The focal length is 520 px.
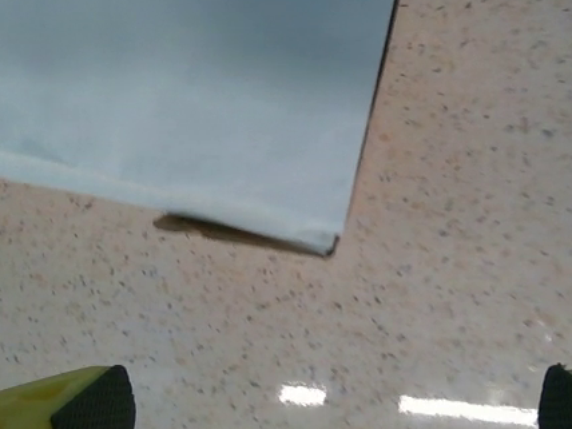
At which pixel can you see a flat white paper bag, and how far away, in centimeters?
[143, 32], 16.0 centimeters

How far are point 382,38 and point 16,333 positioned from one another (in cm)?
22.5

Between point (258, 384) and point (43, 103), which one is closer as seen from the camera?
point (43, 103)

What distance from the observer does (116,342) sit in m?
0.253

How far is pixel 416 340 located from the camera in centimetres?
22.2

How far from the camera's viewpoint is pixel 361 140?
151 millimetres

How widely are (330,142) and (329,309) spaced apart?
9.7 centimetres

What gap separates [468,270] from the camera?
0.692 ft

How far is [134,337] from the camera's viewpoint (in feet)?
0.820

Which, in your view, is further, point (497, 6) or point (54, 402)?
point (497, 6)

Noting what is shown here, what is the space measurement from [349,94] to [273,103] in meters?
0.023

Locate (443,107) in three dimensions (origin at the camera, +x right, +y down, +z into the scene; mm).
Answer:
(62, -42, 200)

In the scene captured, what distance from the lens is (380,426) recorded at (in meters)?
0.234

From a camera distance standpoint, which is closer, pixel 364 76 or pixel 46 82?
pixel 364 76

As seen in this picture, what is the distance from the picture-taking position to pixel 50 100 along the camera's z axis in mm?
171

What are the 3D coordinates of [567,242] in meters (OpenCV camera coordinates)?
(0.113, 0.011, 0.200)

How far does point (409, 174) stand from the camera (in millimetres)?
208

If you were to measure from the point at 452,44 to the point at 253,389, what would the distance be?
17.3 centimetres
